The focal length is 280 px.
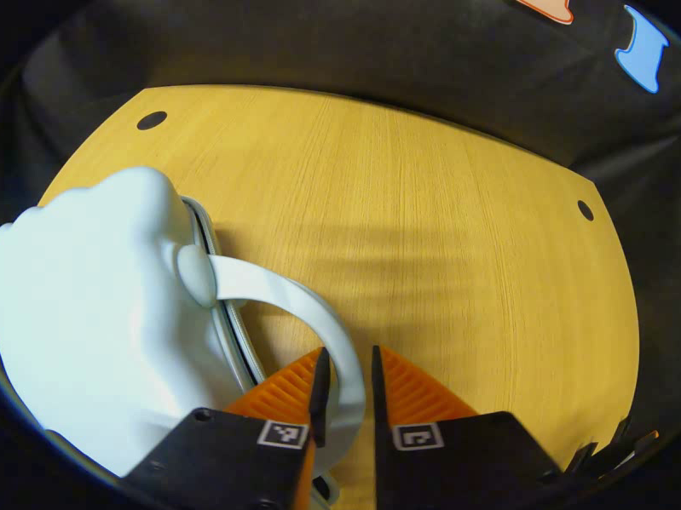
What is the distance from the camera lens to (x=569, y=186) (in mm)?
418

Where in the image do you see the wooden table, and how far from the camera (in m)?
(427,221), 0.314 m

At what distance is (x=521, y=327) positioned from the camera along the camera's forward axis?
0.890 feet

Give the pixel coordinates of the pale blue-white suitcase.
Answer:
[86,332]

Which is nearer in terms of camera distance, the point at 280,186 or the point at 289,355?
the point at 289,355

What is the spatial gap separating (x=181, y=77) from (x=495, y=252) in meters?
0.63

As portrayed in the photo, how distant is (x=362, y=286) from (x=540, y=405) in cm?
30.0

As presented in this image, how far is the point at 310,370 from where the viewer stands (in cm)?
12.6

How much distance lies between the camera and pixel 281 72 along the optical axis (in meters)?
0.35

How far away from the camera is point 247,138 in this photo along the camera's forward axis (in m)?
0.33

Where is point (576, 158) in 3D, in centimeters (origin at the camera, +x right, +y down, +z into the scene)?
(51.2, -23.4, 39.1)

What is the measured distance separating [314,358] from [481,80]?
46.7cm

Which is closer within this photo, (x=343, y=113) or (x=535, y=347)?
(x=535, y=347)

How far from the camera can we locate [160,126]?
0.32 meters

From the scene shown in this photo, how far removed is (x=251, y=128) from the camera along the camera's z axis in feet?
1.11

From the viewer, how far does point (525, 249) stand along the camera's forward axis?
0.32m

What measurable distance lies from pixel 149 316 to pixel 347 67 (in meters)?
0.43

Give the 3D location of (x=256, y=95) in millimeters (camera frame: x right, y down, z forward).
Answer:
(-149, -303, 374)

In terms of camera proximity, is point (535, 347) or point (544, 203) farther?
point (544, 203)
